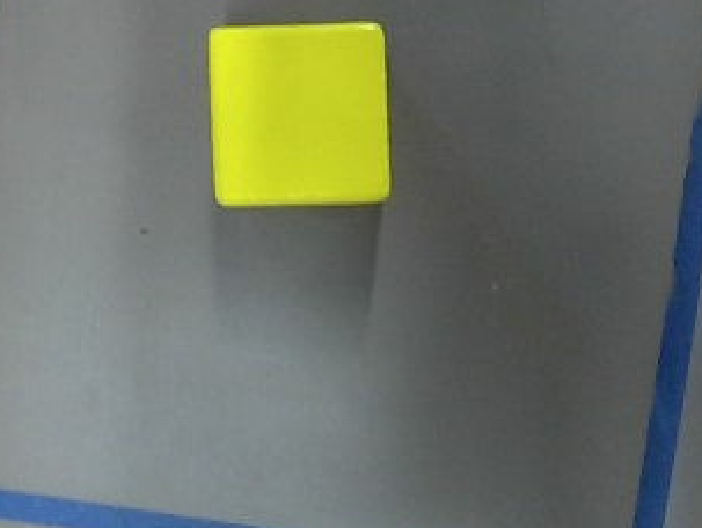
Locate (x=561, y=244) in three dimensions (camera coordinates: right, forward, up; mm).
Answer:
(68, 351, 6)

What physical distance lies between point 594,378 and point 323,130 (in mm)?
127

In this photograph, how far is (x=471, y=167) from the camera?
1.144 ft

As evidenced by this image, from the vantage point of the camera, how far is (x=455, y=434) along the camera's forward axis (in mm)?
356

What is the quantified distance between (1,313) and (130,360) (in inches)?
1.80

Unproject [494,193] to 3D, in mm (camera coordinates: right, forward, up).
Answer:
(46, 350, 23)

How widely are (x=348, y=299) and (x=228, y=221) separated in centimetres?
4.7

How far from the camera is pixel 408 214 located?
0.350 m

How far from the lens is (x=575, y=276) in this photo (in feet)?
1.155

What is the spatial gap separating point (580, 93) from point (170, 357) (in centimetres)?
15.8

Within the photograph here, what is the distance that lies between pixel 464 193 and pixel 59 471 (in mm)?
163

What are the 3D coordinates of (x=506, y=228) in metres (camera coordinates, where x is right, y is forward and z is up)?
(0.050, 0.351, 0.012)

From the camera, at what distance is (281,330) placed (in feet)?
1.157

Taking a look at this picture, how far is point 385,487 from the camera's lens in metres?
0.357

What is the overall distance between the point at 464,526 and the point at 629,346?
0.080m

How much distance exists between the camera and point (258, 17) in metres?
0.343

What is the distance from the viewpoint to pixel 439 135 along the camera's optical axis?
0.348 metres

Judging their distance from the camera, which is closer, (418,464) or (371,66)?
(371,66)

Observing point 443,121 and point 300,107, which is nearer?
point 300,107

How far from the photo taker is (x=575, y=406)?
35.6cm

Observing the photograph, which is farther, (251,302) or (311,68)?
(251,302)
